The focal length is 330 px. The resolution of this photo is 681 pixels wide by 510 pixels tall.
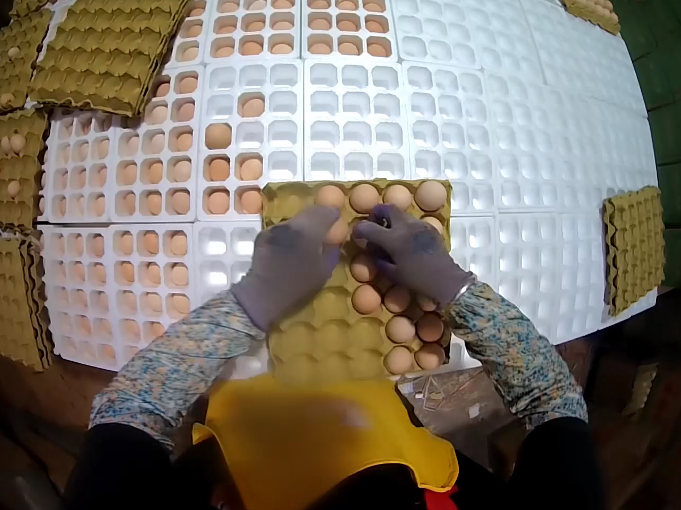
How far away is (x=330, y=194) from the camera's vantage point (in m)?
0.45

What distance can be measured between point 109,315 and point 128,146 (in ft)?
1.10

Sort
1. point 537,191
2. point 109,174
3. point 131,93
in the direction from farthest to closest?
point 537,191 → point 109,174 → point 131,93

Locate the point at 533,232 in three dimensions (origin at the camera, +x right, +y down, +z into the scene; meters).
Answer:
(0.401, -0.037, 0.591)

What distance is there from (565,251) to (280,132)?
66.2 centimetres

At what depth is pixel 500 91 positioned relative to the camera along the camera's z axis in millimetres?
560

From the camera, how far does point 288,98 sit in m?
0.56

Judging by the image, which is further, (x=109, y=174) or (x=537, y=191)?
(x=537, y=191)

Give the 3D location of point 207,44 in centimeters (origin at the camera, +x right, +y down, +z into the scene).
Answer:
(-24.8, -39.8, 48.6)

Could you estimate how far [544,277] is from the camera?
0.60 metres

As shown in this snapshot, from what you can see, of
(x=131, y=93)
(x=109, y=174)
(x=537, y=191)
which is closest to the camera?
(x=131, y=93)

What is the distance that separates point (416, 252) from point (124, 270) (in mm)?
523

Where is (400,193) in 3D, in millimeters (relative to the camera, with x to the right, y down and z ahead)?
(86, -86, 458)

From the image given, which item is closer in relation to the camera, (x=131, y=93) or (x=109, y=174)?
(x=131, y=93)

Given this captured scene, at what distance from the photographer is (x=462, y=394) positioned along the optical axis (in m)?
1.48

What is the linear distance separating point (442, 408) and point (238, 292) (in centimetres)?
148.7

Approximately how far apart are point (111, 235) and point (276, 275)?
39.3cm

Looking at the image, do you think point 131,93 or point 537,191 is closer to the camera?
point 131,93

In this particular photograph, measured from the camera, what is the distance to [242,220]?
52.0 centimetres

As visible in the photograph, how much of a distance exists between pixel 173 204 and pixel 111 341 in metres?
0.31

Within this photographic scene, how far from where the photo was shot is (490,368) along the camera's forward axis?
349 millimetres

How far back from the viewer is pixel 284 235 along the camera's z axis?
355 millimetres

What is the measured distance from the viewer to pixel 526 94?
57.1 centimetres
